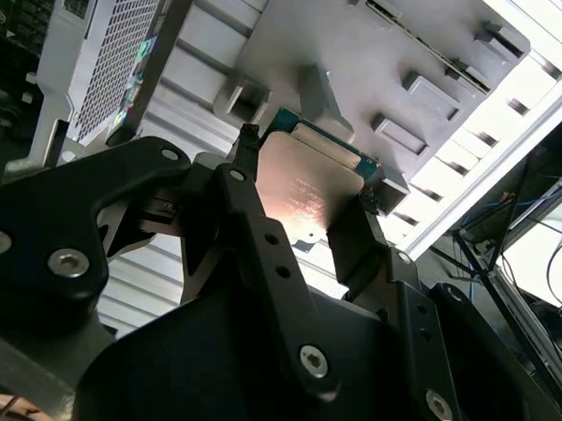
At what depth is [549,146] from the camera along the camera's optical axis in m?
1.148

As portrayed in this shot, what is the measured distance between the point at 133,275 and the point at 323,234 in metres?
0.406

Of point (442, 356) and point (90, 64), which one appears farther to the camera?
point (90, 64)

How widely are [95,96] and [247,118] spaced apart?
13.2 cm

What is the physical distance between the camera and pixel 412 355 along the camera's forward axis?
3.01 inches

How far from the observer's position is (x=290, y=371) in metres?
0.059

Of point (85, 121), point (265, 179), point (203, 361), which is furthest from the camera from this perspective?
point (85, 121)

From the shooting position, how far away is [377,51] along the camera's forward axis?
0.330 m

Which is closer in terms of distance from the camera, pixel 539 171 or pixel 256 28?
pixel 256 28

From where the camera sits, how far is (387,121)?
354 mm

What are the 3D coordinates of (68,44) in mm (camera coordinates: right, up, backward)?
(-102, 80, -175)

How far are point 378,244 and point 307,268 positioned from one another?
0.364 metres

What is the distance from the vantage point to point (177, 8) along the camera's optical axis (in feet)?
0.989

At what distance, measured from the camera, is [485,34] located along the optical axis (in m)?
0.316

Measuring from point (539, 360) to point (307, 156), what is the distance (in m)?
1.142

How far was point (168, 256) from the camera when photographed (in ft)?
1.554

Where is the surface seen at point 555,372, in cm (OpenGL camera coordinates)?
(73.8, -43.7, -100.8)

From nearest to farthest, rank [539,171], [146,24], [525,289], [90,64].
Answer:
1. [90,64]
2. [146,24]
3. [539,171]
4. [525,289]

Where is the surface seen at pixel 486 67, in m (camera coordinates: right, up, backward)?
(0.187, 0.130, -0.336)

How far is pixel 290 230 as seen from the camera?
0.156 metres

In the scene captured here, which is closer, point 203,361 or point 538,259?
point 203,361

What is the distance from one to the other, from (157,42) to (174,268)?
0.281 m

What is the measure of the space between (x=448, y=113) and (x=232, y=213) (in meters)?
0.325
